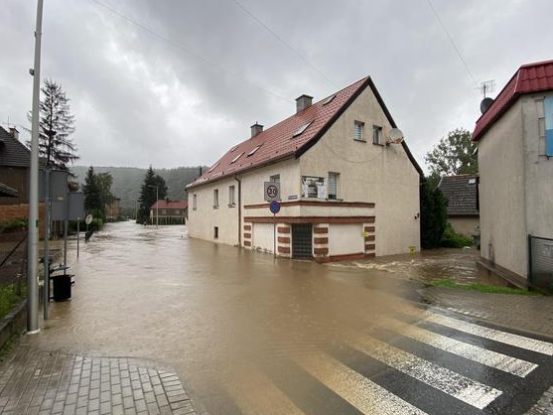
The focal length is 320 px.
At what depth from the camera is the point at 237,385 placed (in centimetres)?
373

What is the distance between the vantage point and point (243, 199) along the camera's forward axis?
1975cm

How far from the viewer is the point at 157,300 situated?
747cm

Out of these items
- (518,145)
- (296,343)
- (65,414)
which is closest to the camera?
(65,414)

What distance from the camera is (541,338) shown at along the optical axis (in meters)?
5.57

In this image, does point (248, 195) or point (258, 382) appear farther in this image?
point (248, 195)

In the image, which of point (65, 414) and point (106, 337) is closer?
point (65, 414)

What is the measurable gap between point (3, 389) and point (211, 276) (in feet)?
23.5

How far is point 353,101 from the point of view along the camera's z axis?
56.0 ft

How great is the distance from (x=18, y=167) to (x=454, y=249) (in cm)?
3379

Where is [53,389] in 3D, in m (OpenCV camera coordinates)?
(-2.53, 2.06, 3.49)

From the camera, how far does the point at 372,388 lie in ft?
12.4

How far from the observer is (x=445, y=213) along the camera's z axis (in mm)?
23005

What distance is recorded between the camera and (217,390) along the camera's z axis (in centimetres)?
361

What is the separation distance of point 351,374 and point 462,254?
17.9 metres

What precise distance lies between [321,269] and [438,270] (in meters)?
4.53

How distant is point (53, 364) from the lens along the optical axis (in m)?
4.10

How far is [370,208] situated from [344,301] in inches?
413

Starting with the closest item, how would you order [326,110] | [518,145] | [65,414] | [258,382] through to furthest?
[65,414] < [258,382] < [518,145] < [326,110]

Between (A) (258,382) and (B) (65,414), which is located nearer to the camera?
(B) (65,414)

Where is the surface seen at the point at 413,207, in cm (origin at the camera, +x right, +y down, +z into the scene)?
(823, 3, 2017)

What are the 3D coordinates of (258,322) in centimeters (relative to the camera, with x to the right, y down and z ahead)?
(-35, 215, 603)

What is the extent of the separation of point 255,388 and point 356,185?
14.4 meters
